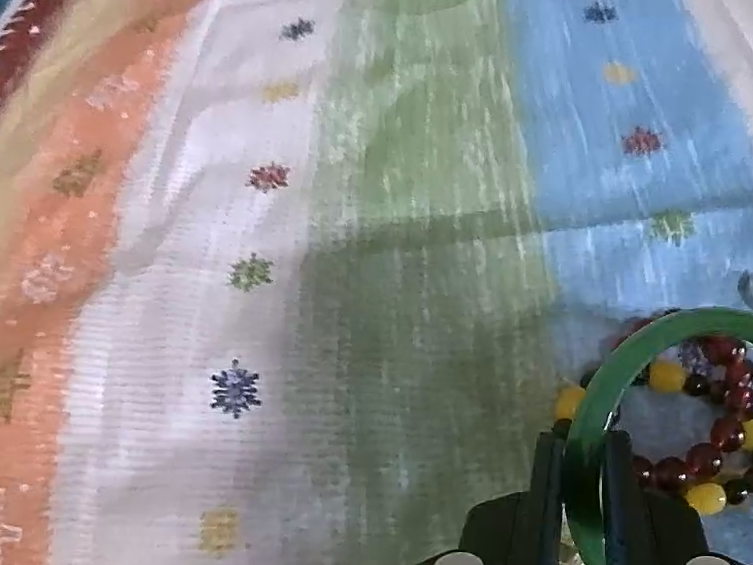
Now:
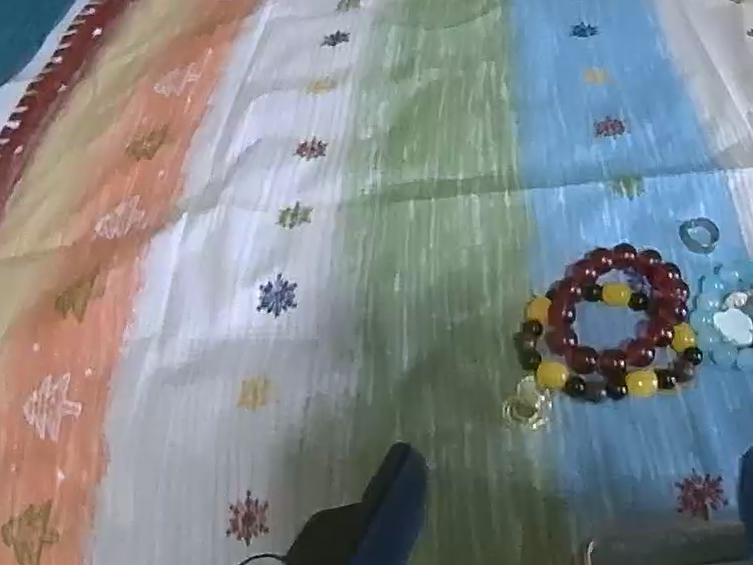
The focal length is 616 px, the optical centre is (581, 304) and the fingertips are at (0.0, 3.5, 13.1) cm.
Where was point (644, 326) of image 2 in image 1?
[706, 422]
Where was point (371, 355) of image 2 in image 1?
[360, 474]
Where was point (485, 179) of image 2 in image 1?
[490, 216]
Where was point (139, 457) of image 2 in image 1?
out of view
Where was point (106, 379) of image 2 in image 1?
[45, 498]
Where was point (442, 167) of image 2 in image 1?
[434, 201]
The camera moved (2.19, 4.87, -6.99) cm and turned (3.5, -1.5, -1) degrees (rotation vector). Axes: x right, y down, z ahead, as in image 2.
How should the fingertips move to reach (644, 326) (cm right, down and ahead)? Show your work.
In image 1: (706, 422)
Lens distortion: small
Corrected for the turn = (706, 422) rotated by (-3.5, 1.5, 1) degrees = (722, 465)
Shift in y = 465 − 326 = 139 px
Pixels from centre = 465 − 304 = 161 px
Depth = (focal length × move down − pixels from centre × move ahead) ÷ shift = (616 × 4.87 − 161 × (-6.99)) ÷ 139 = (2999.92 − (-1125.39)) ÷ 139 = 4125.31 ÷ 139 = 29.7 cm
Right of the camera = (x − centre x) × depth ÷ focal length = (644 − 581) × 29.7 ÷ 616 = 3.0 cm
Down from the camera = (y − centre y) × depth ÷ focal length = (326 − 304) × 29.7 ÷ 616 = 1.1 cm
From the fingertips = (right, down, depth) − fingertips = (3.0, 1.1, 29.7) − (0.0, 3.5, 13.1) = (3.0, -2.4, 16.6) cm
Between the fingers? no
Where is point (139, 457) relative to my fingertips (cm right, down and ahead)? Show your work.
In image 1: out of view, so can't triangulate
Depth by eye ≈ 22.1 cm
Right of the camera ≈ -20.1 cm
Down from the camera ≈ 7.0 cm
From the fingertips = (right, down, depth) − fingertips = (-20.1, 7.0, 22.1) − (0.0, 3.5, 13.1) = (-20.1, 3.5, 9.0) cm
Between the fingers? no
